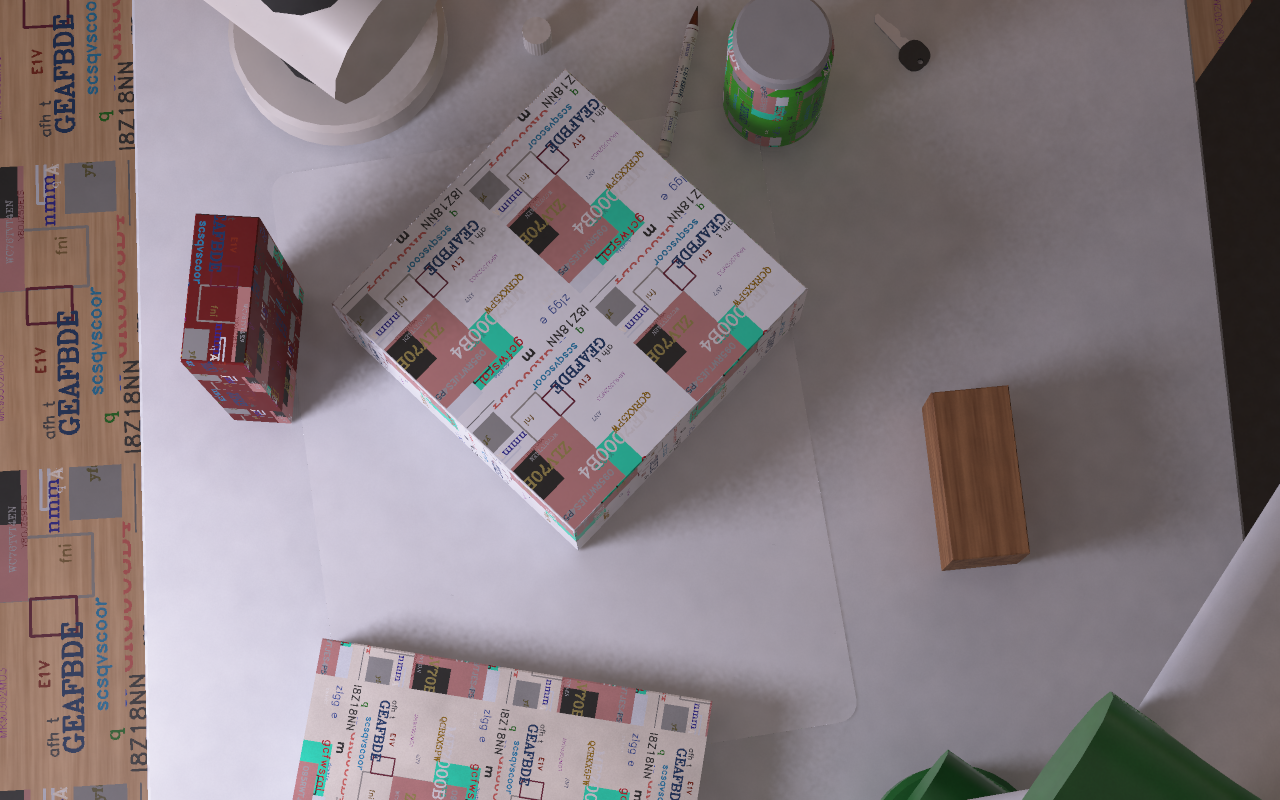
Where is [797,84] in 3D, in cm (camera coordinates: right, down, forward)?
(9.5, -19.0, 144.8)

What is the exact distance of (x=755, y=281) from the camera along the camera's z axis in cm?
146.3

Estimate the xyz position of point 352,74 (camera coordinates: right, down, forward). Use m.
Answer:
(-0.173, -0.195, 1.443)

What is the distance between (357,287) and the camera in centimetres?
146.3

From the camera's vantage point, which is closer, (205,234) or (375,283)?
(205,234)

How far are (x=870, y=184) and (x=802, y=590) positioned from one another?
0.883 ft

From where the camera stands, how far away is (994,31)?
158.2 centimetres

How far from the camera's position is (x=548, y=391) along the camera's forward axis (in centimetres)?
145.0

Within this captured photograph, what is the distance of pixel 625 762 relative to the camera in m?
1.46

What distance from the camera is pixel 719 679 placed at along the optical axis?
4.924 feet

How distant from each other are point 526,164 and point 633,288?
0.10 m

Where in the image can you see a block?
(975, 478)

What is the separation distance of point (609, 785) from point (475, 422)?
23.4 centimetres

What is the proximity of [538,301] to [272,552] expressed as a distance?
0.24m

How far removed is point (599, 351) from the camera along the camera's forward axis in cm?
145.5

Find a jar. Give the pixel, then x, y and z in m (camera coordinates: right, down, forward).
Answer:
(777, 70), at (0.083, -0.198, 1.443)

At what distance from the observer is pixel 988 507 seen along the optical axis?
4.815 feet

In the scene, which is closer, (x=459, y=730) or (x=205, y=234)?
(x=205, y=234)

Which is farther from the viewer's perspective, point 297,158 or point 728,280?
point 297,158
